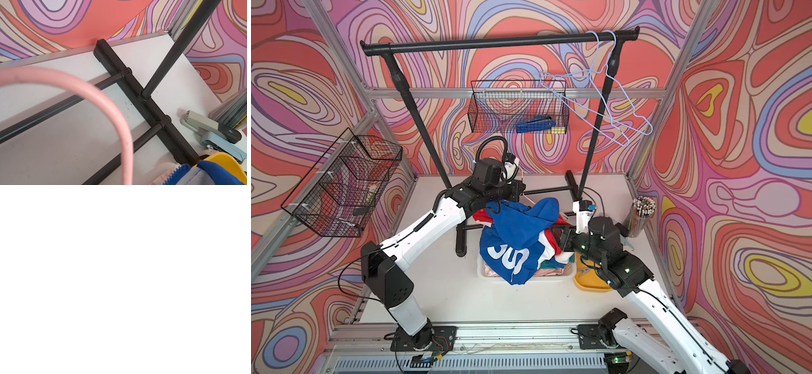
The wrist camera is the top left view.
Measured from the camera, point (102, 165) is 37.3 cm away.
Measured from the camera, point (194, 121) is 47.8 cm away.
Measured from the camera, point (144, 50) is 60.9 cm away.
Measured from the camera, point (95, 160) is 37.5 cm away.
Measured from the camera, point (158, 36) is 69.4 cm away.
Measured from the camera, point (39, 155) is 34.6 cm away.
